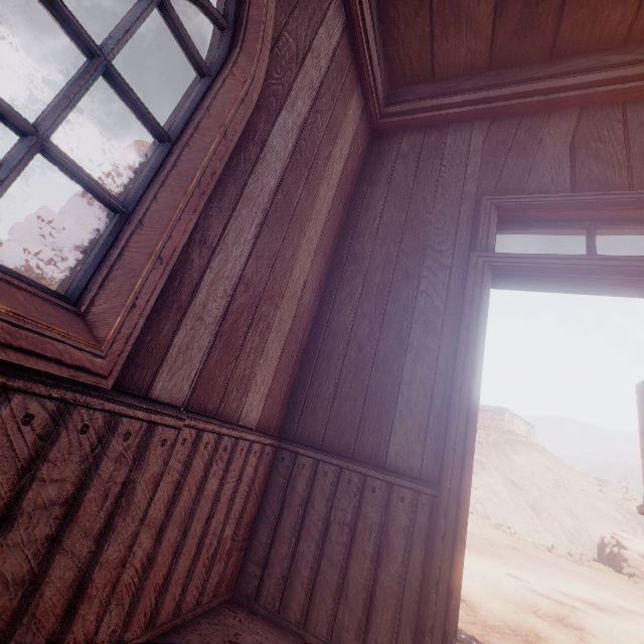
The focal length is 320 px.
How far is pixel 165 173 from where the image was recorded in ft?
3.66

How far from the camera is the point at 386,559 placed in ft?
5.31

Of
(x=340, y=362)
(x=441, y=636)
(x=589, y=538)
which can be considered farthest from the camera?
(x=589, y=538)

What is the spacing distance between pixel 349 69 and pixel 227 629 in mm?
3617

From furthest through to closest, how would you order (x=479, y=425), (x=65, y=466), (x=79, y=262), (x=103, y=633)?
(x=479, y=425) > (x=103, y=633) > (x=79, y=262) > (x=65, y=466)

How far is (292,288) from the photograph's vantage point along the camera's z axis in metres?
2.09

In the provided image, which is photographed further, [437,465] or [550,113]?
[550,113]

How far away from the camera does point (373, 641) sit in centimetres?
150

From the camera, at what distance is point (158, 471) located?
1.24 metres

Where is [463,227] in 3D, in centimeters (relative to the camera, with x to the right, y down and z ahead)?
(103, -69, 235)

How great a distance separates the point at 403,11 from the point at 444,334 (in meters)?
2.76

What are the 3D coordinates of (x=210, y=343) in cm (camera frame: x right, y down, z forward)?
(-51, 10, 147)

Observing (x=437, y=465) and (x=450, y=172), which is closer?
(x=437, y=465)

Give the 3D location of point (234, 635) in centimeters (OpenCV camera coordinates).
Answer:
(-40, 143, 147)

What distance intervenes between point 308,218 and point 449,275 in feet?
3.42

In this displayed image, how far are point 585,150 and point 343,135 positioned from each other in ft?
5.71

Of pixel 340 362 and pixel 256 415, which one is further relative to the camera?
pixel 340 362

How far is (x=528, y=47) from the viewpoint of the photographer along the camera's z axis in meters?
2.69

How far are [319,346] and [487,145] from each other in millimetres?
2121

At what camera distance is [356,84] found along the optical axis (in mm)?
2682

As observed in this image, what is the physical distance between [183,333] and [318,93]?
1825mm

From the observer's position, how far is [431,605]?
1.45 m

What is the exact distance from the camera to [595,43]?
256cm
